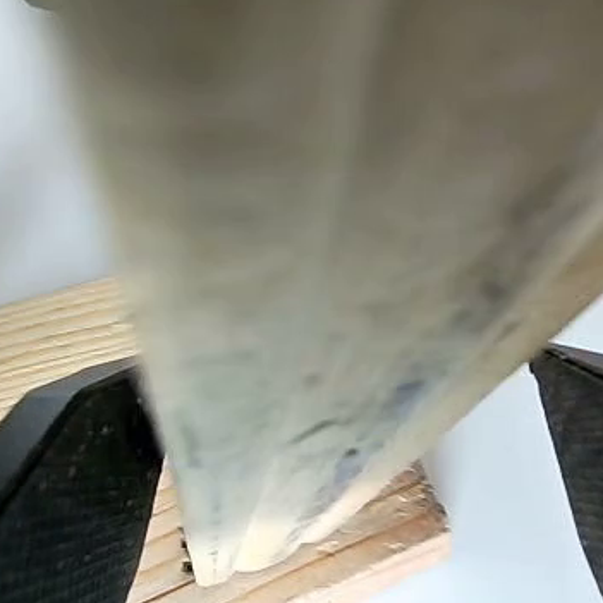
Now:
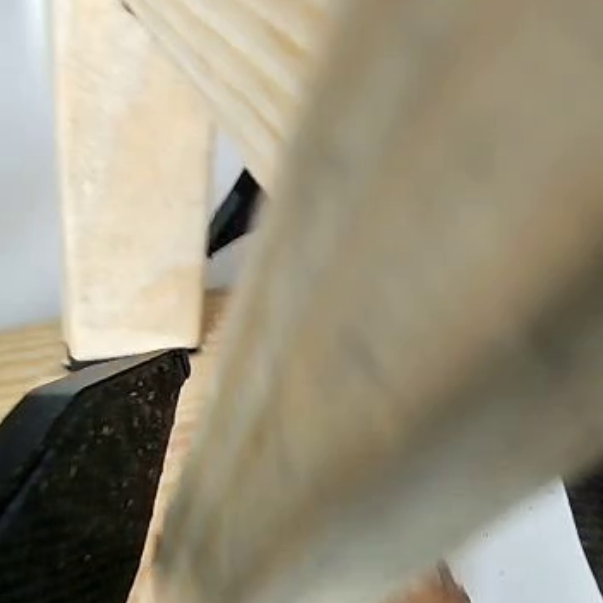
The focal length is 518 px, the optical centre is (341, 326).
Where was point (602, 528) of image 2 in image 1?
on the gripper
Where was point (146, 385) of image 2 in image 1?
on the gripper
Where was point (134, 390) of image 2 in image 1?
on the gripper
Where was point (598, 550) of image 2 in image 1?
on the gripper
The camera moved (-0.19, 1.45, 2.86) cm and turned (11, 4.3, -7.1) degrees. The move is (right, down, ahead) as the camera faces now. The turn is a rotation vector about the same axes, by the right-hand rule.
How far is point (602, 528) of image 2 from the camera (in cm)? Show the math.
In image 1: it moves with the camera, so can't triangulate
Depth by eye ~ 7.4 cm
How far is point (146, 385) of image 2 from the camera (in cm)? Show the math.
In image 1: it moves with the camera, so can't triangulate
Depth by eye ~ 8.2 cm
